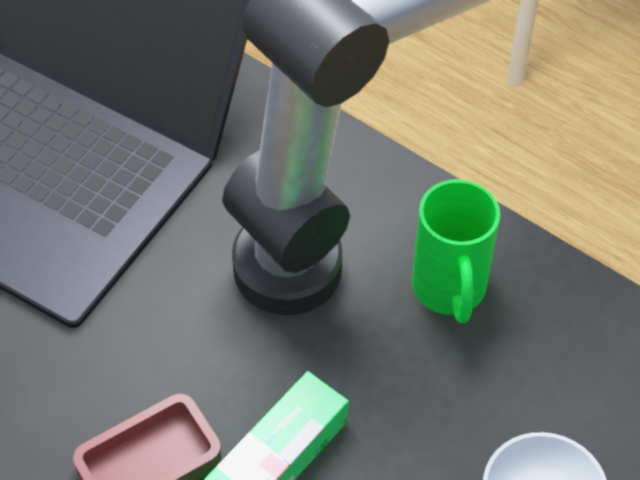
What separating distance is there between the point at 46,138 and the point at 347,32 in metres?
0.459

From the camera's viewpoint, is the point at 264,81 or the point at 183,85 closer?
the point at 183,85

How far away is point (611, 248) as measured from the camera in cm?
215.2

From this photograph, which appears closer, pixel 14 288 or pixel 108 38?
pixel 14 288

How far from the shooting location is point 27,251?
129.9 cm

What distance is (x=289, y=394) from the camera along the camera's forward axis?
1.186 metres

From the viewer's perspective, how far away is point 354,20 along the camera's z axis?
3.366 feet

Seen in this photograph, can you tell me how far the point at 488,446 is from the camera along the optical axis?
1202mm

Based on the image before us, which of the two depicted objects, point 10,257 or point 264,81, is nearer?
point 10,257

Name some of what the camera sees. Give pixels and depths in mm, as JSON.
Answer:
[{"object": "mug", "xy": [454, 260], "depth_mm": 1203}]

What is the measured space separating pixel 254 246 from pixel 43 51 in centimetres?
32.2

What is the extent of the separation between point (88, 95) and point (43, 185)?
0.115 metres

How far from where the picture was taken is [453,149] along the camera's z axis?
2.260 m

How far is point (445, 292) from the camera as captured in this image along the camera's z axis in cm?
124.7

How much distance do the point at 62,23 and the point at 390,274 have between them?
16.22 inches

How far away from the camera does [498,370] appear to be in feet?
4.081

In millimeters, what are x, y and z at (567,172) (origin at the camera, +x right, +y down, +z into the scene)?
(393, -107, 2234)

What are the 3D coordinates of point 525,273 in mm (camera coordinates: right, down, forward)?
(190, 31, 1302)
